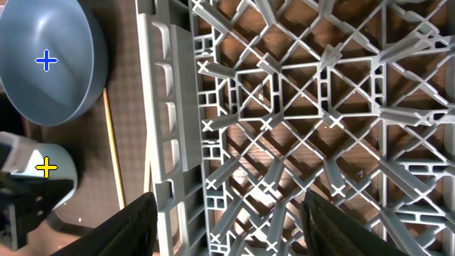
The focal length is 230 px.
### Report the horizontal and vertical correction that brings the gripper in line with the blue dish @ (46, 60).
29.9 cm to the left / 1.5 cm up

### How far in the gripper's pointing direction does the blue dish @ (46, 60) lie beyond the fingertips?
31.7 cm

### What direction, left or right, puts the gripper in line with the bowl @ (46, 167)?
left

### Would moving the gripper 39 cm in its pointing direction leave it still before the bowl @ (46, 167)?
no

